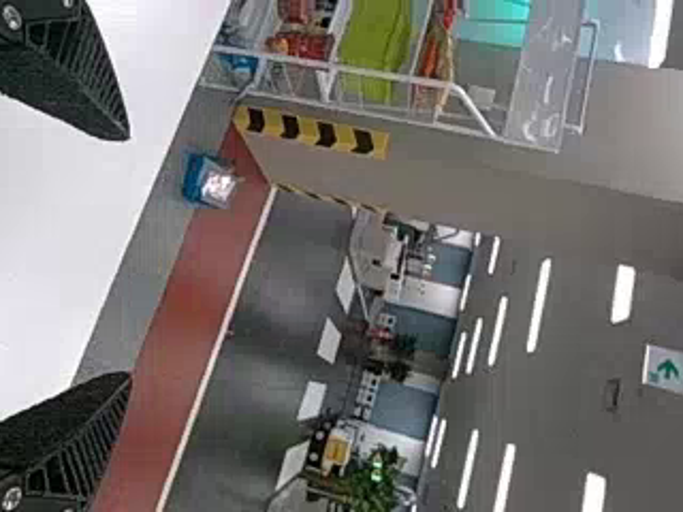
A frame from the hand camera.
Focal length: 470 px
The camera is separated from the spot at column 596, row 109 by 2.14 m.
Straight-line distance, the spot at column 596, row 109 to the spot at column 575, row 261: 3.54 m.
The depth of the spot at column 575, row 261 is 5.30 m.
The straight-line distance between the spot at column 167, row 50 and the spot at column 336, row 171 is 2.16 m.
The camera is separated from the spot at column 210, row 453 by 3.23 m.
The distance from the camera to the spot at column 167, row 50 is 0.46 m.
